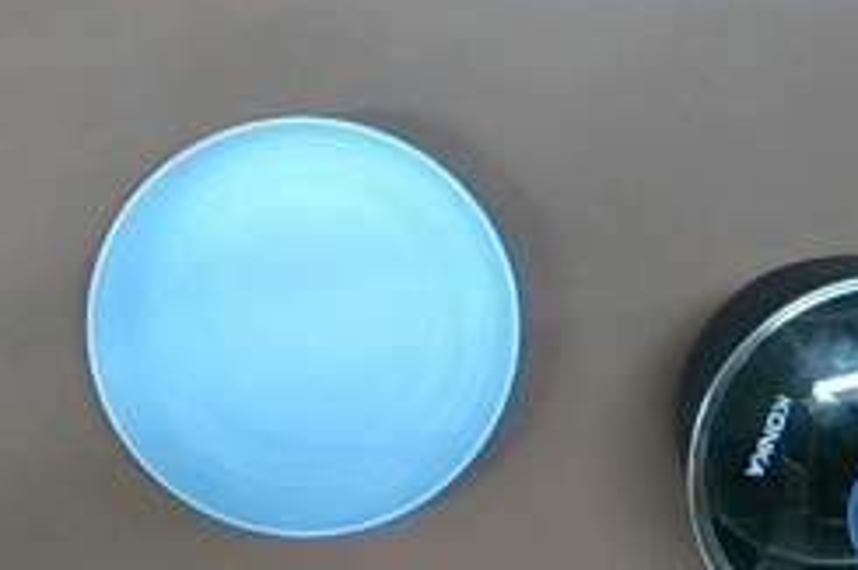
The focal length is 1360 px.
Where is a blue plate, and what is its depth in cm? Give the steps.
Location: (302, 291)
Endpoints: (89, 326), (516, 326)
Apparent size = 516 − 89 = 427 px
Physical size ≈ 19.8 cm
Distance from the camera = focal length × physical size / apparent size = 1360 × 19.8 / 427 = 63.1 cm
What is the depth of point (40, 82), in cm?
63.5
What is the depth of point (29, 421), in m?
0.651
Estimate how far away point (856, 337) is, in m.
0.556
